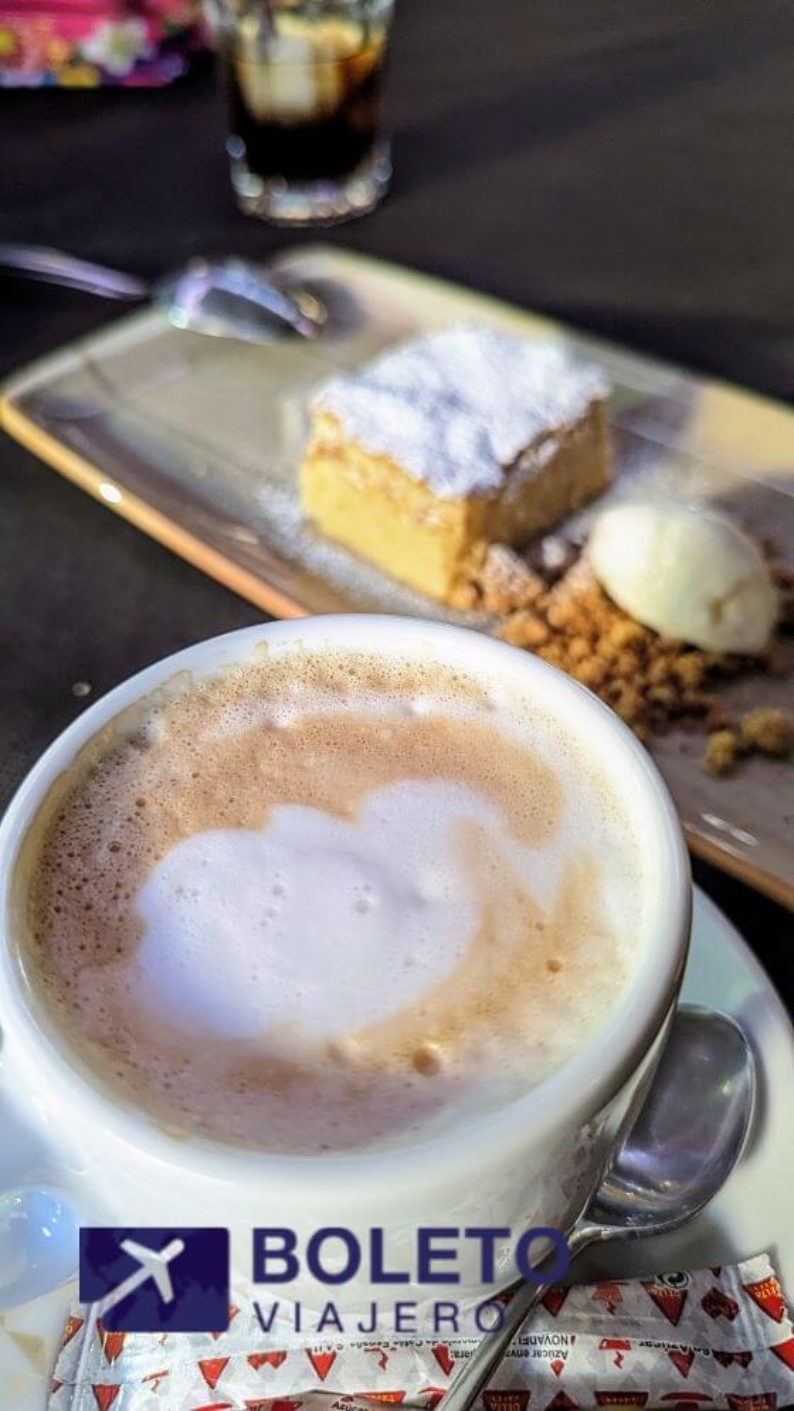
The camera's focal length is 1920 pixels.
Can u tell how long the cake slice at column 454, row 451 is
Roughly is fine. Say it as you would aloud. Seven centimetres.
Report the longest visible dimension of the scoop of cream at column 685, row 574. Roughly is fine. Say it as you would aloud. Four centimetres.
Who's farther from the camera here, the cake slice at column 454, row 451 or the spoon bowl at column 681, row 1131? The cake slice.
